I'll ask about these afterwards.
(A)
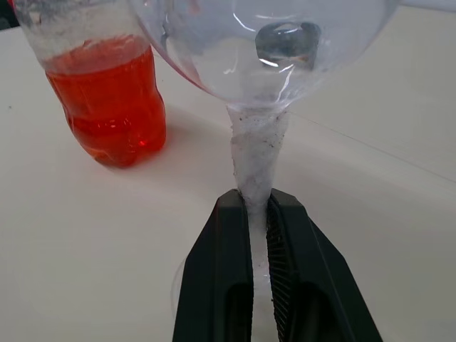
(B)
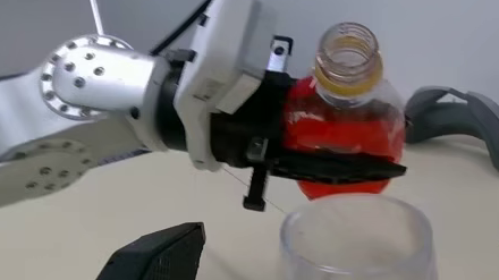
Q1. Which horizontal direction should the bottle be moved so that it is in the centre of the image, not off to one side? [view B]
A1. left

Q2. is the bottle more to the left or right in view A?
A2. left

